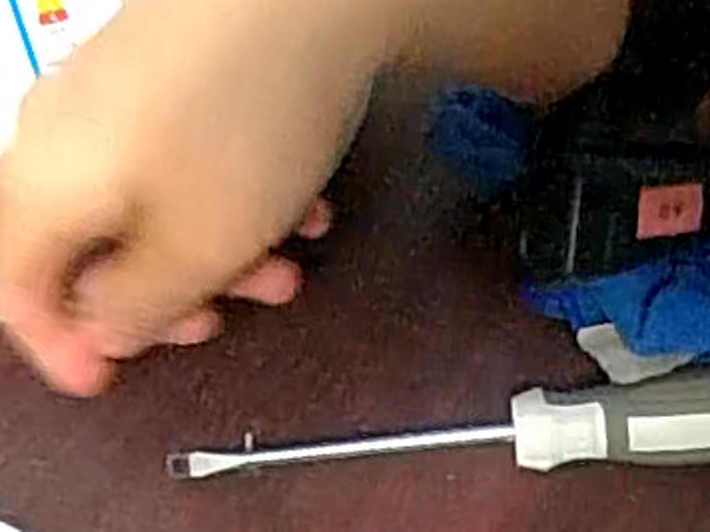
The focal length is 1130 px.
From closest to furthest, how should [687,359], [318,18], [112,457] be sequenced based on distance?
[318,18]
[687,359]
[112,457]

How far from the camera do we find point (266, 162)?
22.9 centimetres

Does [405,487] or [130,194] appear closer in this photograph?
[130,194]

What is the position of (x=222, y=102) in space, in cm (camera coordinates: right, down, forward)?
(-2.5, -3.1, 22.2)

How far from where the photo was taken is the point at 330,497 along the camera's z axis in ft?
1.111

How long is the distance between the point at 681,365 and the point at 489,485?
0.067m

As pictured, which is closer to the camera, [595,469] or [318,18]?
[318,18]

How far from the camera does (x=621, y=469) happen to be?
0.324 metres

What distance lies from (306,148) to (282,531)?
14.6 centimetres

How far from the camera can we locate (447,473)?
33.5 centimetres

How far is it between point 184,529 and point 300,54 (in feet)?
0.561

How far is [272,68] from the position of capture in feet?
0.719

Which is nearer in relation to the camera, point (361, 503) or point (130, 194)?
point (130, 194)

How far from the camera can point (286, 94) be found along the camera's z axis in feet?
0.730

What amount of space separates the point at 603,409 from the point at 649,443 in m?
0.016

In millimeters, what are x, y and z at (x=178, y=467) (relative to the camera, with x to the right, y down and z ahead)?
(-51, 59, 340)

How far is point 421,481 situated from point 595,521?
0.173 feet

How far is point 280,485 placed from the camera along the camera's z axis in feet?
1.126

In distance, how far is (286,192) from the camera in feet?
0.769

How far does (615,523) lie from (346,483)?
8.1cm

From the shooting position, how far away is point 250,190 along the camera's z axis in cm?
23.2

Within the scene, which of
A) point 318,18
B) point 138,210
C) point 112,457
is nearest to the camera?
point 318,18

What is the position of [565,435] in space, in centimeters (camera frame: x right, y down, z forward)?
(6.1, 4.9, 32.0)
